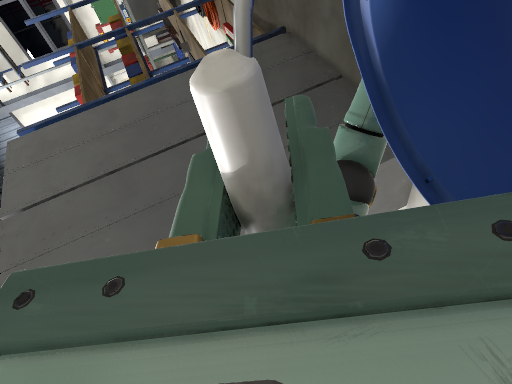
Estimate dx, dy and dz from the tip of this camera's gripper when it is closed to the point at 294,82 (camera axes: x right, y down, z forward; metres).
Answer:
(0.201, -0.553, 1.672)

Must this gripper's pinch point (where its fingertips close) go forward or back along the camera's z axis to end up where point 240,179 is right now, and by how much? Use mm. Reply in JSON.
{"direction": "back", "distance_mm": 56}

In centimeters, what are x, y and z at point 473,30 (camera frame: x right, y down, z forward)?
(16.0, -11.9, 25.2)

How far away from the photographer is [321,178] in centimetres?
9.6

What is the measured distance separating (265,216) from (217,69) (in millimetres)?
44

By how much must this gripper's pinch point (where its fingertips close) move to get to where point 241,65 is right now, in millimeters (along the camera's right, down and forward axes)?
(-7, 1, -72)

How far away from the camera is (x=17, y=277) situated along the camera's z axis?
0.253ft

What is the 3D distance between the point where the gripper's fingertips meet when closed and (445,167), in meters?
0.169

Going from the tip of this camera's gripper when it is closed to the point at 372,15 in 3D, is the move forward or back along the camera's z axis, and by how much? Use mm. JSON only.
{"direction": "forward", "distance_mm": 87}

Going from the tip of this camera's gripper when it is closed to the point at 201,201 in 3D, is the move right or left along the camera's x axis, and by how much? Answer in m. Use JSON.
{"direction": "left", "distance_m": 0.020}

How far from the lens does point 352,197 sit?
498 mm

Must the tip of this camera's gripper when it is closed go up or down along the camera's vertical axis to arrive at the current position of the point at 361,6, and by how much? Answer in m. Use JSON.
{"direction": "up", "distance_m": 0.099}

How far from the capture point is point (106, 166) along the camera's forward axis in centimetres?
166.1

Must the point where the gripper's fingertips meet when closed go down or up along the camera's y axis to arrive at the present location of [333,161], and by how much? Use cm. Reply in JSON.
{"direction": "down", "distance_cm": 2.1}

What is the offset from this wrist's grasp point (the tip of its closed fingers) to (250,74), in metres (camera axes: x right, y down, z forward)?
(-0.005, 0.003, -0.072)

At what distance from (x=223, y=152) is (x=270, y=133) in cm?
1.3

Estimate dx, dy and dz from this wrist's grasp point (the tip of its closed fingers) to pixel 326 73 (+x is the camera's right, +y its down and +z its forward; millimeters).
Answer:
(371, -601, 1673)

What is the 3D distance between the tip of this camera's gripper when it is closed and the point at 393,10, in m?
0.156

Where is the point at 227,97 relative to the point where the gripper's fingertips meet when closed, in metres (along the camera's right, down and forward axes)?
(-0.010, 0.008, -0.072)
